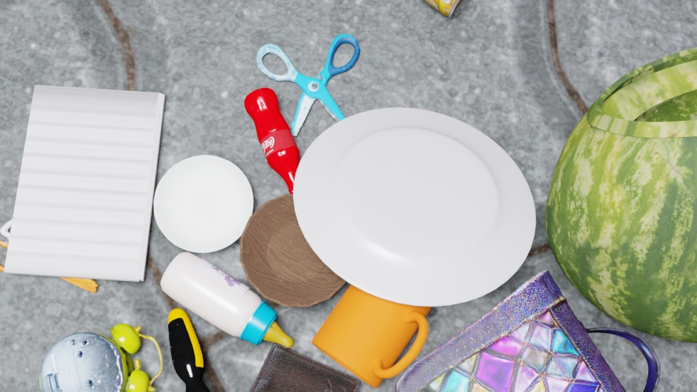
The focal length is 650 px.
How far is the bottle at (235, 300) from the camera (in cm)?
65.4
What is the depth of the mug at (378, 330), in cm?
62.1
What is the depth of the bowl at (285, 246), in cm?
67.2
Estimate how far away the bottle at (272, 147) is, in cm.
69.1
